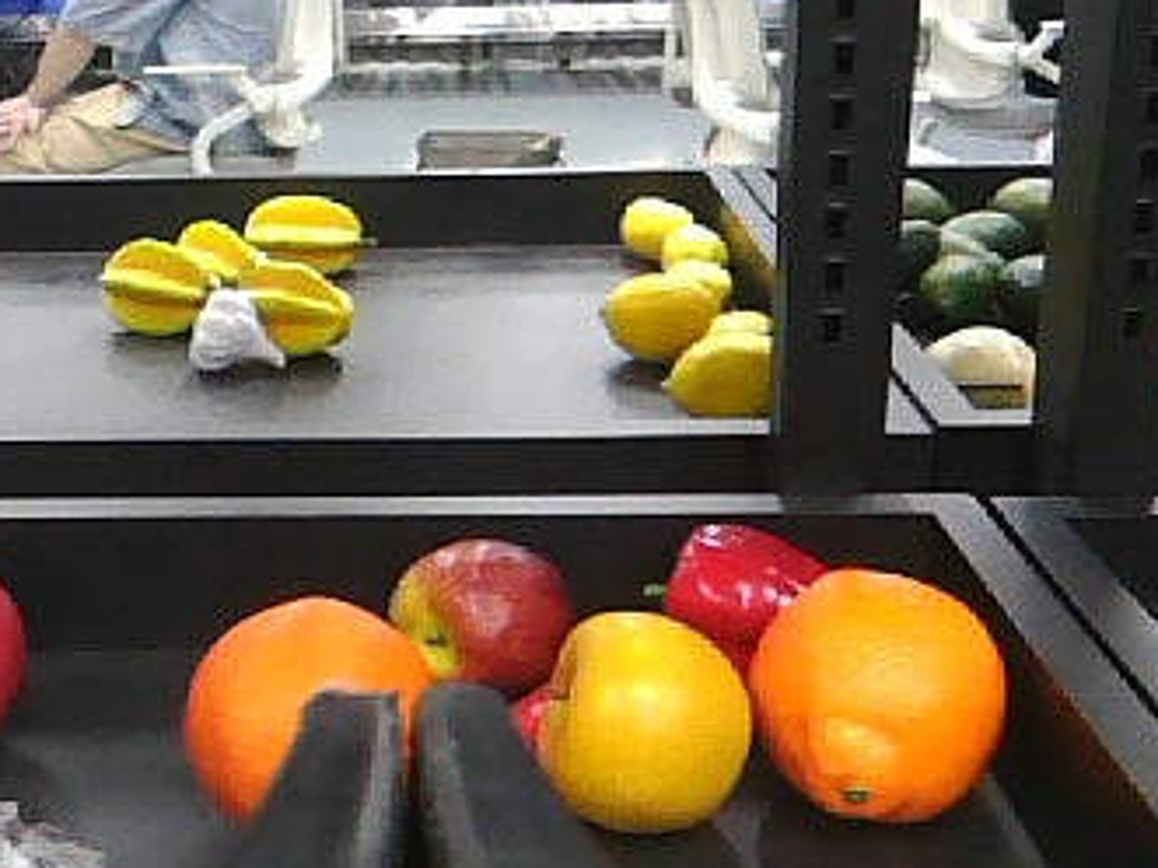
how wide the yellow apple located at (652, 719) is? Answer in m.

0.078 m

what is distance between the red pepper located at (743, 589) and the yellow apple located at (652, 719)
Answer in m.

0.126 m

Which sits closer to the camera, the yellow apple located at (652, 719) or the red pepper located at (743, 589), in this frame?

the yellow apple

